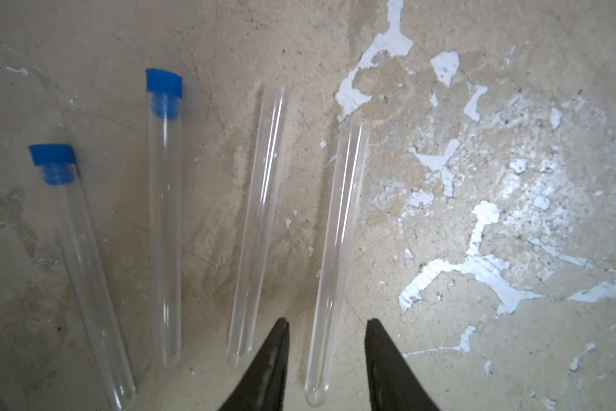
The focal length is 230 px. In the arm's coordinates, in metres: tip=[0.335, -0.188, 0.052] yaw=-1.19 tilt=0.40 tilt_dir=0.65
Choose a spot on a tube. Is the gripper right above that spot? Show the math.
Tube: pixel (353, 143)
Where the gripper would land: (335, 289)
Error right in the image ~ 0.010 m
Error up in the image ~ 0.078 m
Image right, in the arm's axes = (cos(yaw), sin(yaw)) = (cos(-1.19), sin(-1.19)) = (0.372, -0.928)
Image up, in the arm's axes = (-sin(yaw), cos(yaw)) = (0.928, 0.372)
Move = error right * image right + error up * image up = 0.010 * (0.372, -0.928) + 0.078 * (0.928, 0.372) = (0.076, 0.020) m
New position = tip + move = (0.335, -0.188) + (0.076, 0.020) = (0.411, -0.168) m
Distance to move = sqrt(0.076**2 + 0.020**2) = 0.079 m
Lined up (within 0.02 m)? 0.079 >= 0.02, so no
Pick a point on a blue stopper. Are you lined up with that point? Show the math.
Blue stopper: pixel (60, 156)
Where the gripper would land: (335, 289)
Error right in the image ~ -0.157 m
Error up in the image ~ 0.073 m
Image right, in the arm's axes = (cos(yaw), sin(yaw)) = (cos(-1.19), sin(-1.19)) = (0.372, -0.928)
Image up, in the arm's axes = (-sin(yaw), cos(yaw)) = (0.928, 0.372)
Move = error right * image right + error up * image up = -0.157 * (0.372, -0.928) + 0.073 * (0.928, 0.372) = (0.009, 0.173) m
New position = tip + move = (0.335, -0.188) + (0.009, 0.173) = (0.344, -0.015) m
Distance to move = sqrt(0.009**2 + 0.173**2) = 0.173 m
Lined up (within 0.02 m)? 0.173 >= 0.02, so no
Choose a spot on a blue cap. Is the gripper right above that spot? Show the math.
Blue cap: pixel (163, 81)
Where the gripper would land: (335, 289)
Error right in the image ~ -0.087 m
Error up in the image ~ 0.107 m
Image right, in the arm's axes = (cos(yaw), sin(yaw)) = (cos(-1.19), sin(-1.19)) = (0.372, -0.928)
Image up, in the arm's axes = (-sin(yaw), cos(yaw)) = (0.928, 0.372)
Move = error right * image right + error up * image up = -0.087 * (0.372, -0.928) + 0.107 * (0.928, 0.372) = (0.067, 0.121) m
New position = tip + move = (0.335, -0.188) + (0.067, 0.121) = (0.402, -0.067) m
Distance to move = sqrt(0.067**2 + 0.121**2) = 0.138 m
Lined up (within 0.02 m)? 0.138 >= 0.02, so no
